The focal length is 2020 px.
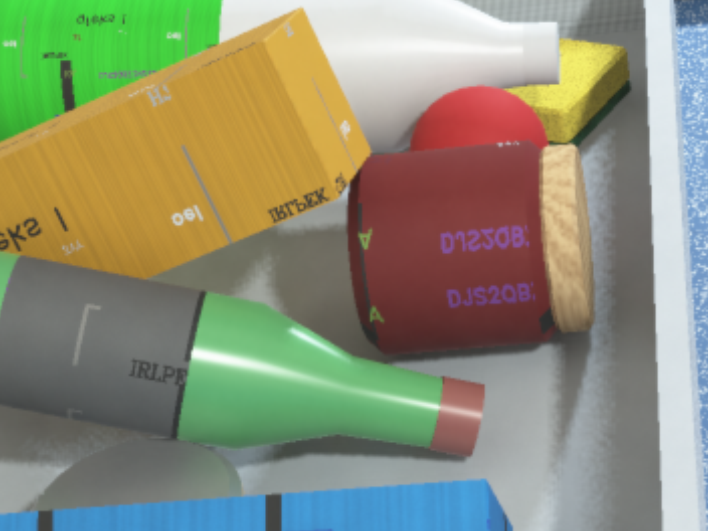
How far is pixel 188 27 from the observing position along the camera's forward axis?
0.953m

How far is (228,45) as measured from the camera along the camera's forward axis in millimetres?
840

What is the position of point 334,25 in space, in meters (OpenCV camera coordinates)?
(-0.009, -0.112, 0.942)

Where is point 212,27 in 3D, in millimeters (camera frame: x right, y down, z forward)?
(-67, -112, 951)

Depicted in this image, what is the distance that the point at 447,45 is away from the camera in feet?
3.106

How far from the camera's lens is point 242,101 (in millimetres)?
798

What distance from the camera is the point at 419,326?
84.2 cm

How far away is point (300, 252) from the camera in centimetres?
97.0

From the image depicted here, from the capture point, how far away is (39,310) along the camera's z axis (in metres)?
0.778

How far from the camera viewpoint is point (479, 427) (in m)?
0.832

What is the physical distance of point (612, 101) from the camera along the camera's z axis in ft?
3.378
